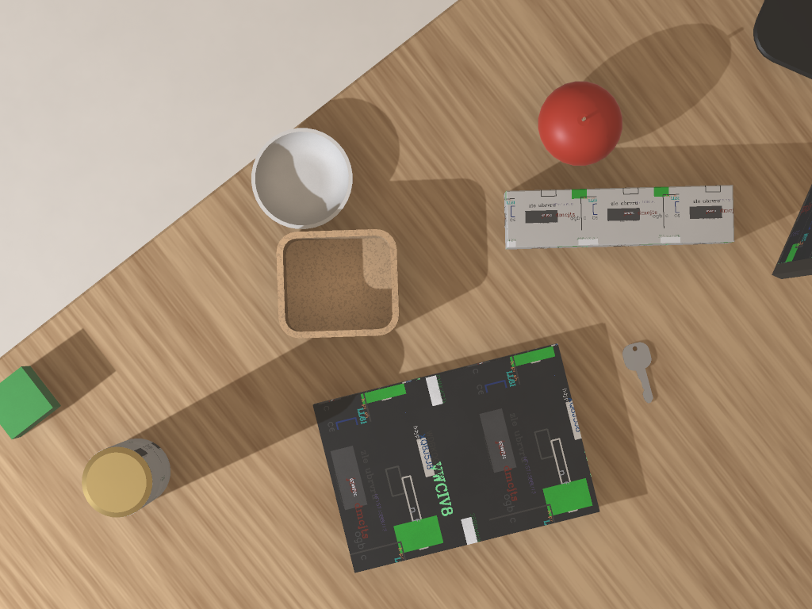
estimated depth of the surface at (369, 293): 1.76 metres
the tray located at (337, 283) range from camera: 1.76 metres
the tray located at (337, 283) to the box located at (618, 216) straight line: 0.23 metres
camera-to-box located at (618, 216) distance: 1.72 metres
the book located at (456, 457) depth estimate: 1.74 metres
